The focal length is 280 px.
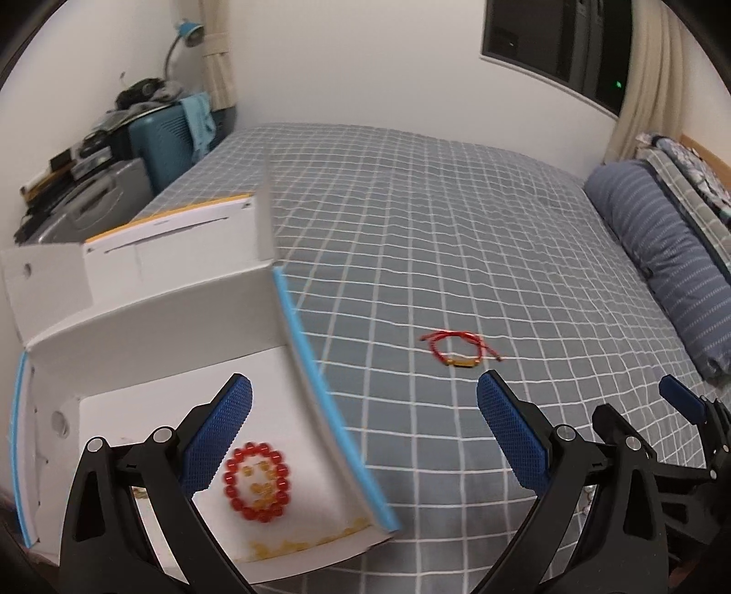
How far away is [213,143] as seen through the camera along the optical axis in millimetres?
850

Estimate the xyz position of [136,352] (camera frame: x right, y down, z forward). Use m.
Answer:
(-0.239, 0.055, 0.221)

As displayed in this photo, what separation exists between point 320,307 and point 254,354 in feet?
0.355

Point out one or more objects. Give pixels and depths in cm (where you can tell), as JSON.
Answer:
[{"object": "cord bracelet", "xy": [459, 351]}, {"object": "white cardboard box", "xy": [151, 315], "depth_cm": 20.6}, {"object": "red bead bracelet", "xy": [257, 482]}]

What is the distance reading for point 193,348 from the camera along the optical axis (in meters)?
0.257

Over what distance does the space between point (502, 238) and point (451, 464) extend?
49.4 centimetres

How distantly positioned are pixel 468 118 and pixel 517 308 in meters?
0.866

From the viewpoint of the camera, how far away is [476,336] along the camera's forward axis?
350mm

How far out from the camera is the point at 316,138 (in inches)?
33.50

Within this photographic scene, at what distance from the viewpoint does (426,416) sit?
0.269 meters

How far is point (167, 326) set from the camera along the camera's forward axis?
0.223 m

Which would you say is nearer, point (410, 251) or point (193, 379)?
point (193, 379)

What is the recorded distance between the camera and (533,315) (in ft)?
1.290

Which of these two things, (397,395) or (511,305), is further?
(511,305)

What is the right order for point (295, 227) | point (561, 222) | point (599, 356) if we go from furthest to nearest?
point (561, 222), point (295, 227), point (599, 356)

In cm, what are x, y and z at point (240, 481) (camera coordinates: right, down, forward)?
(-11.4, 16.8, 20.3)

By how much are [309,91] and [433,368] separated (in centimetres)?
108.3

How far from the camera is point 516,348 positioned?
341mm
